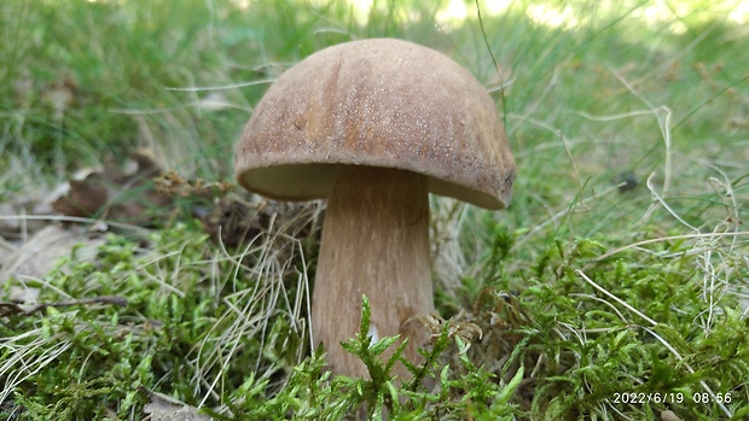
teleop here, will the mushroom stem at x=372, y=262 fit between the pads at 29 mm open?
(A) Yes
(B) No
Answer: B
Say which is nearer to the lens: the brown fallen leaf at x=117, y=193 or the mushroom stem at x=372, y=262.
(A) the mushroom stem
(B) the brown fallen leaf
Answer: A
Find the distance between the mushroom stem at x=372, y=262 and the brown fallen leaf at x=117, y=193.
(A) 169 mm
(B) 318 mm
Answer: A
